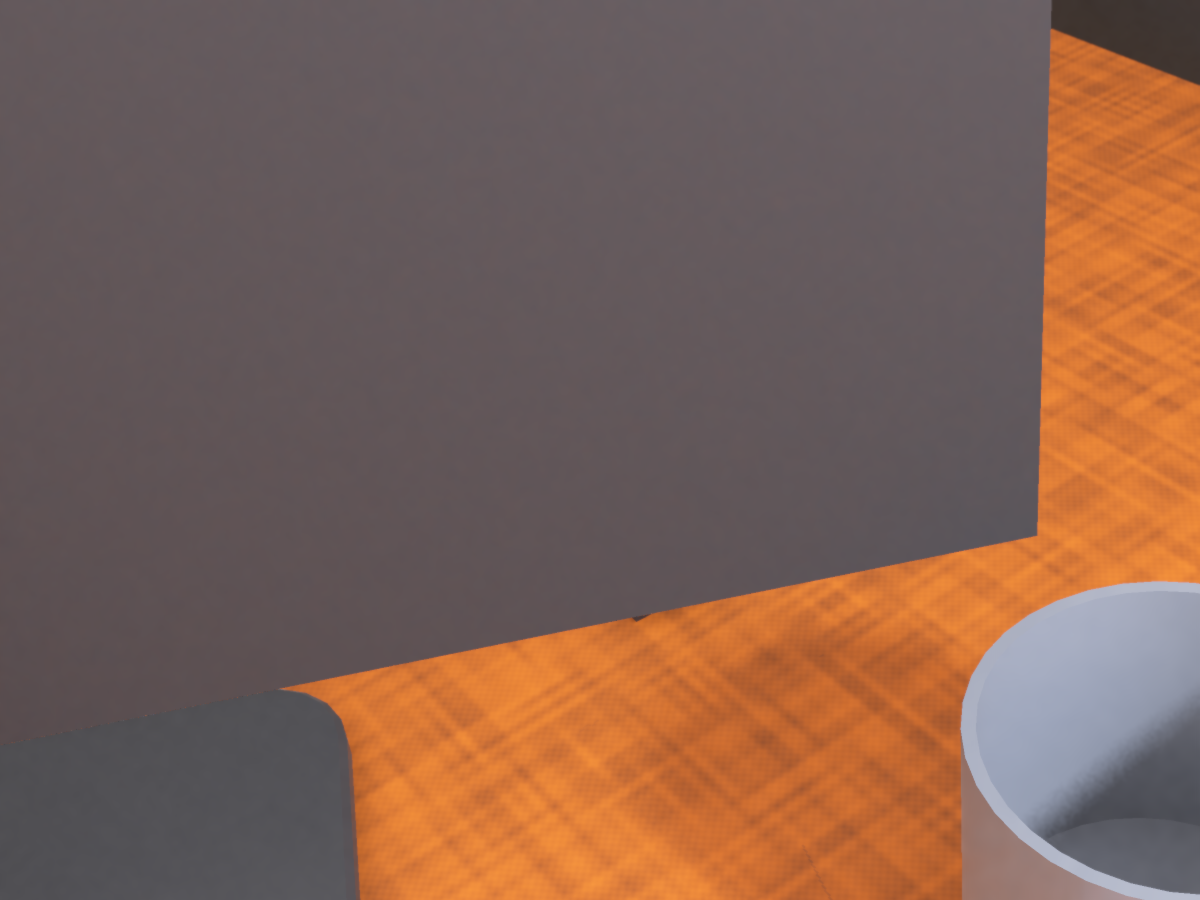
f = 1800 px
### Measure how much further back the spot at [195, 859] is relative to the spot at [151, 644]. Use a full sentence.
Behind the spot at [151, 644], at a greater camera distance, sits the spot at [195, 859], by 0.085 metres.

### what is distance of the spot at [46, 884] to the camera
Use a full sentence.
The distance between the lens and the spot at [46, 884] is 0.453 metres.

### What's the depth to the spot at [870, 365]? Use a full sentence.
The range from the camera to the spot at [870, 365] is 0.353 metres.

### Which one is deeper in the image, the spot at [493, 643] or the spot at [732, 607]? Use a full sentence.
Depth comparison of the spot at [732, 607] and the spot at [493, 643]: the farther is the spot at [732, 607].

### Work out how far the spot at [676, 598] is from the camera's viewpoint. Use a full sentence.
The distance from the camera to the spot at [676, 598] is 0.383 metres.

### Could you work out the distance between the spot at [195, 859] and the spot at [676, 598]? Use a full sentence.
The real-world distance between the spot at [195, 859] and the spot at [676, 598] is approximately 0.155 metres.

